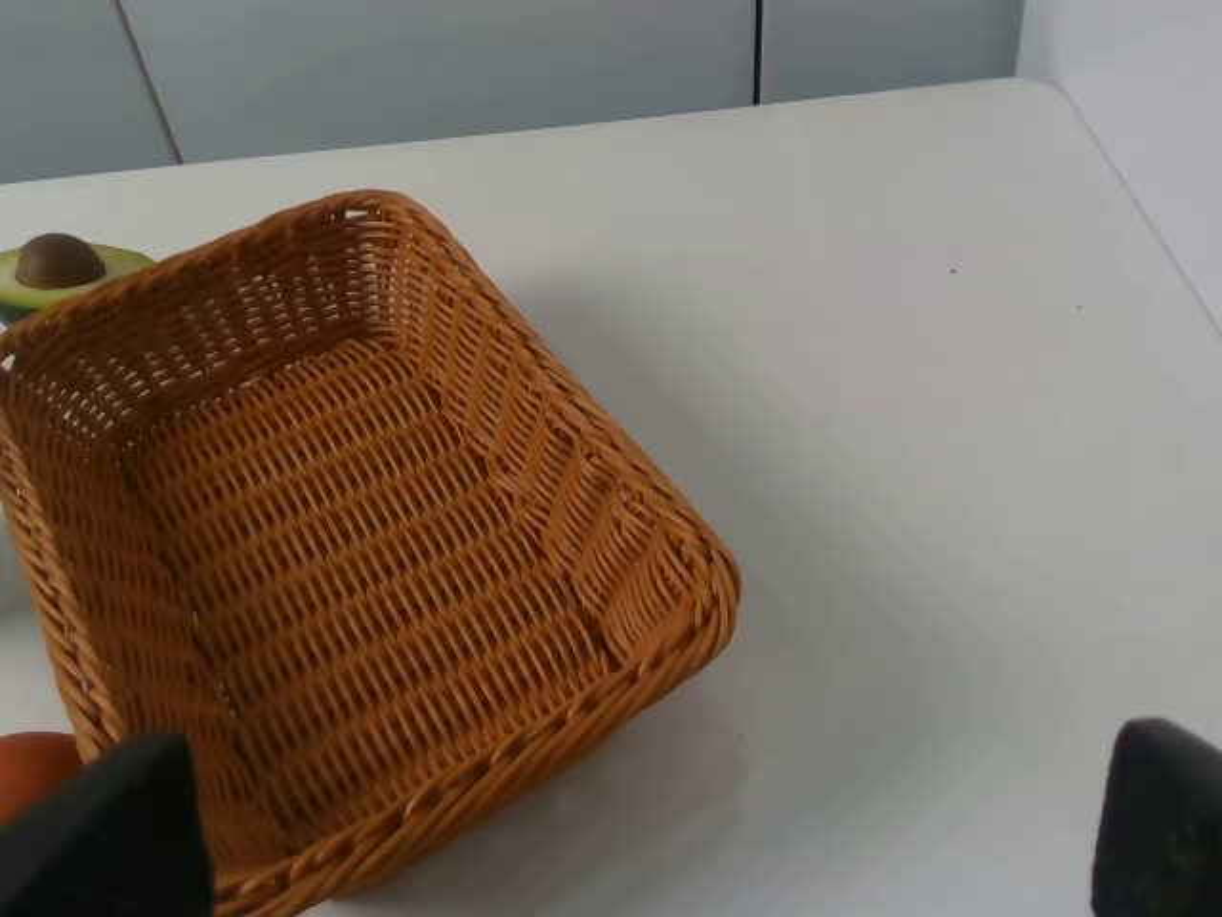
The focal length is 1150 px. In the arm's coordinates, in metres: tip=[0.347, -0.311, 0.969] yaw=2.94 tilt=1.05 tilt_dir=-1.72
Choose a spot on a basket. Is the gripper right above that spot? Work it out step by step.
Basket: at (337, 535)
Where the gripper would land: below the image
Gap right in the image ≈ -0.139 m
Gap up in the image ≈ 0.214 m
Image right, in the arm's axes = (cos(yaw), sin(yaw)) = (cos(2.94), sin(2.94)) = (-0.980, 0.200)
Image up, in the arm's axes = (-sin(yaw), cos(yaw)) = (-0.200, -0.980)
Move = gap right × image right + gap up × image up = -0.139 × (-0.980, 0.200) + 0.214 × (-0.200, -0.980) = (0.093, -0.238) m
Goal = tip + move = (0.347, -0.311) + (0.093, -0.238) = (0.440, -0.549) m
Distance to move = √(0.093² + (-0.238)²) = 0.256 m
Lined up (within 0.02 m)? 0.256 ≥ 0.02, so no
